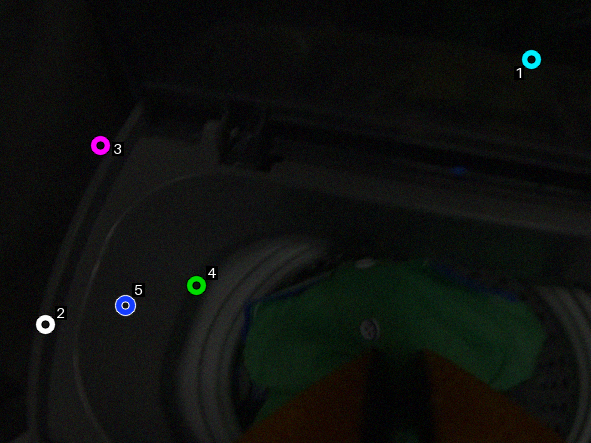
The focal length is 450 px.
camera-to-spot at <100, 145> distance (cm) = 64.4
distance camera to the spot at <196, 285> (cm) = 24.5
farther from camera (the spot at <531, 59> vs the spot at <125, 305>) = spot at <125, 305>
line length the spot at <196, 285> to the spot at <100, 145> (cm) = 50.0
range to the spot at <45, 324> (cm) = 21.6
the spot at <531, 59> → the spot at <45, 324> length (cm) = 29.5
